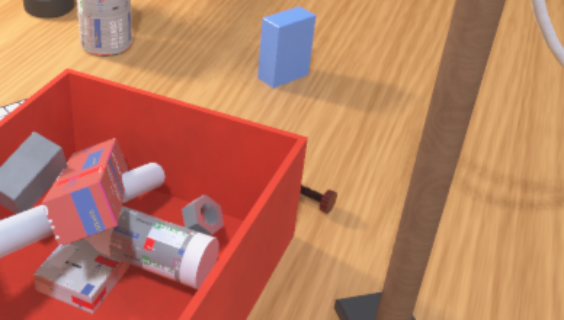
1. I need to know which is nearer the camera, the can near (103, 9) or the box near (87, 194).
box
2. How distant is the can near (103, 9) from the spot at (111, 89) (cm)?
27.3
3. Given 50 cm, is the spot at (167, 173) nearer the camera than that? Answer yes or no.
no
